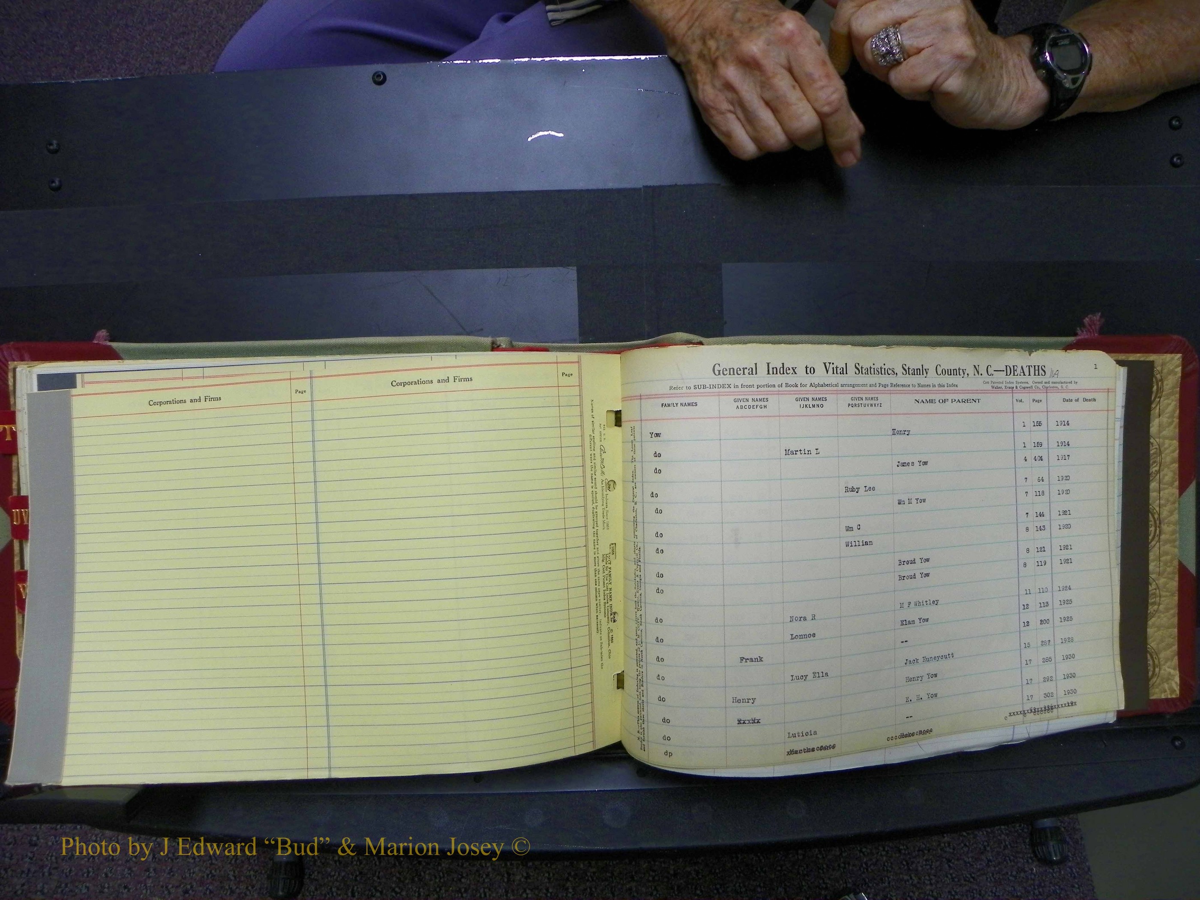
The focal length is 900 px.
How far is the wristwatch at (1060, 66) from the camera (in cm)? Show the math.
Endpoints: (1033, 25), (1058, 117)
Physical span ≈ 6.1 cm
Span in the image = √((1058 - 1033)² + (117 - 25)²) = 95 px
Distance = focal length · physical span / span in the image = 900 · 6.1 / 95 = 57.8 cm
